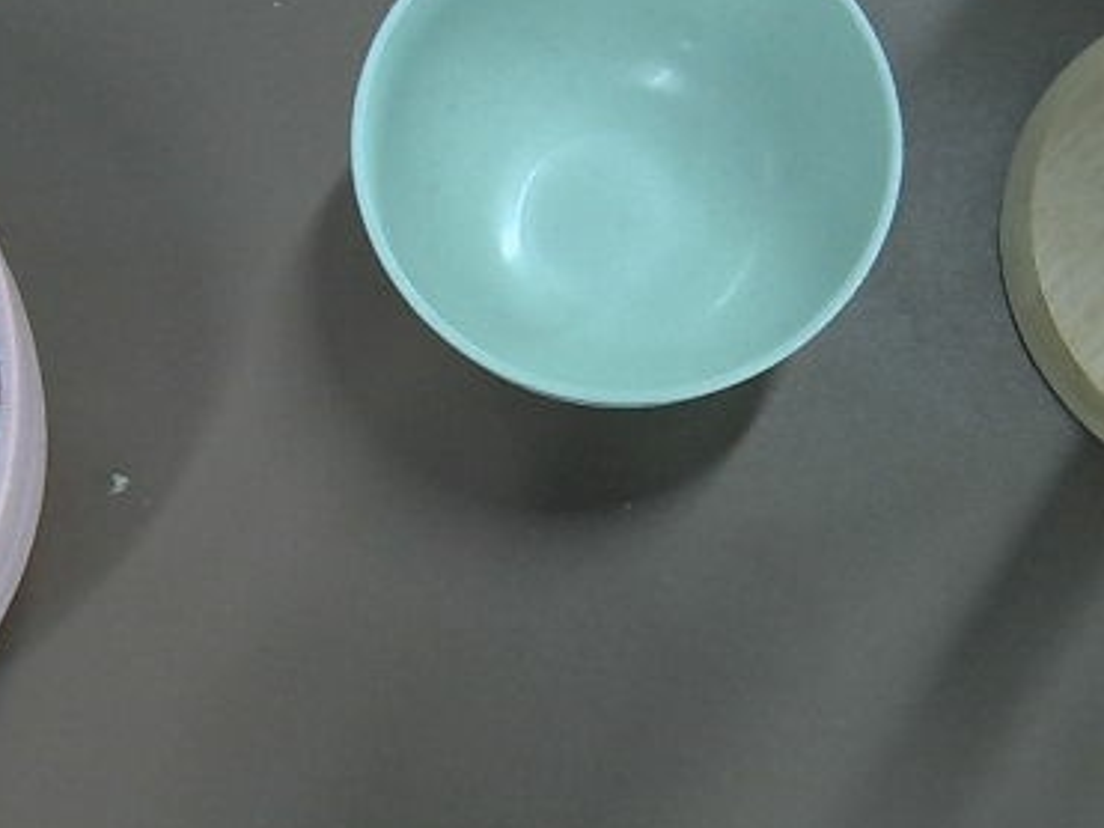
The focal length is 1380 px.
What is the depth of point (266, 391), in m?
0.386
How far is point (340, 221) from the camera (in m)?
0.394
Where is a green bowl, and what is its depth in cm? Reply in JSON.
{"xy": [626, 123], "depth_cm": 38.7}
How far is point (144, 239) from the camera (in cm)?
39.4
